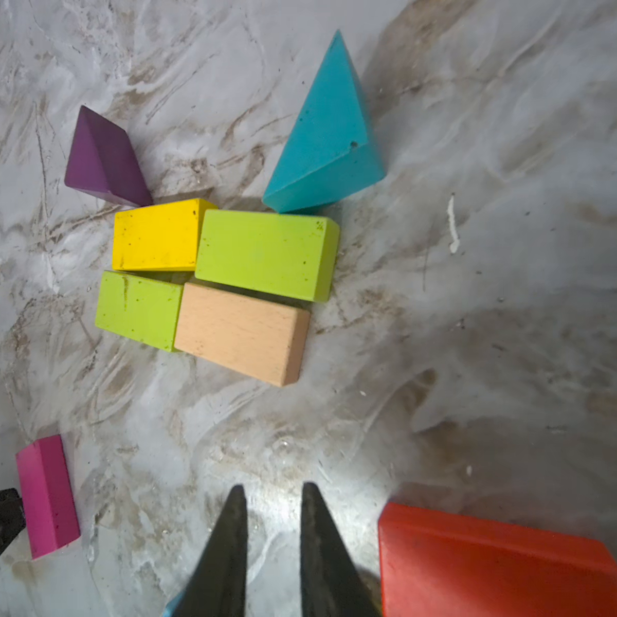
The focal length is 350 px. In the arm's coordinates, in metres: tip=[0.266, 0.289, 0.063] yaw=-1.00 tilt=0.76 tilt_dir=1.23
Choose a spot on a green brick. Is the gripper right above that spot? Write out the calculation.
Green brick: at (262, 251)
Spot straight below the gripper: (337, 458)
Gap right in the image: about -0.023 m
Gap up in the image: about 0.077 m
Image right, in the arm's axes = (cos(yaw), sin(yaw)) = (cos(-1.00), sin(-1.00)) = (0.540, -0.841)
Image up, in the arm's axes = (-sin(yaw), cos(yaw)) = (0.841, 0.540)
Move = gap right * image right + gap up * image up = -0.023 * (0.540, -0.841) + 0.077 * (0.841, 0.540) = (0.052, 0.061) m
Goal = tip + move = (0.266, 0.289) + (0.052, 0.061) = (0.318, 0.350) m
Length of the move = sqrt(0.052^2 + 0.061^2) = 0.080 m
Lined up (within 0.02 m)? 0.080 >= 0.02, so no
